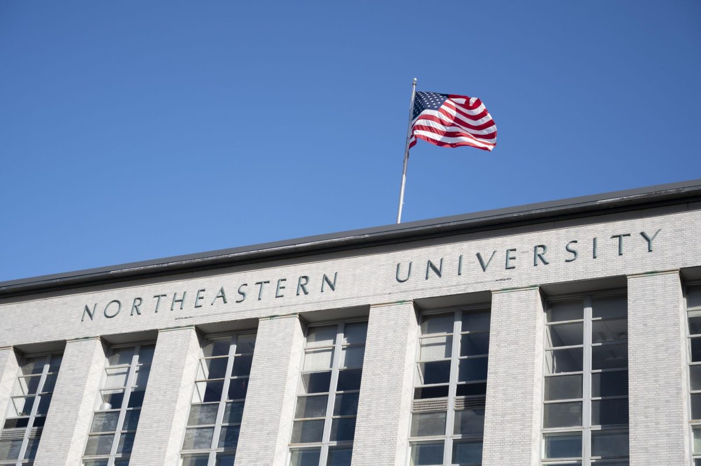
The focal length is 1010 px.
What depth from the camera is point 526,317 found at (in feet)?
77.3

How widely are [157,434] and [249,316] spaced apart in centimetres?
386

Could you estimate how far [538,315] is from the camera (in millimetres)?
23625

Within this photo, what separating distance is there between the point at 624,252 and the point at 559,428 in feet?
14.5

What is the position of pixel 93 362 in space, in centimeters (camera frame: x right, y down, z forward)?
(-723, 364, 2823)

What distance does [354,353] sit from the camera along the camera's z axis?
25719 millimetres

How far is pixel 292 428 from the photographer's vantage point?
25000mm

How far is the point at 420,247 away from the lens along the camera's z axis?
2598 cm

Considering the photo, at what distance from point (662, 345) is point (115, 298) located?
15496mm

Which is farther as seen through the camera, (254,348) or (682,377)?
(254,348)

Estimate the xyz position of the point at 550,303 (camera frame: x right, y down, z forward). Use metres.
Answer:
(4.83, 1.71, 24.25)

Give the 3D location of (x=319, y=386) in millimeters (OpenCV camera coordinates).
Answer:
(-779, 3896, 25531)

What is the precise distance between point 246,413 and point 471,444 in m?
5.86

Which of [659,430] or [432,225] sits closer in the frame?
[659,430]

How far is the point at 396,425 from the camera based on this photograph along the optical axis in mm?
23391

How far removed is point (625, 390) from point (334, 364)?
738cm

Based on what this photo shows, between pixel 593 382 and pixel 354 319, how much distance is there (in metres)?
6.63

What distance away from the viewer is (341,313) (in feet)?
85.8

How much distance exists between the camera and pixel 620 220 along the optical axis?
2392cm

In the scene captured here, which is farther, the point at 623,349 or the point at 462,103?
the point at 462,103

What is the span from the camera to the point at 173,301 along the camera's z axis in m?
28.3
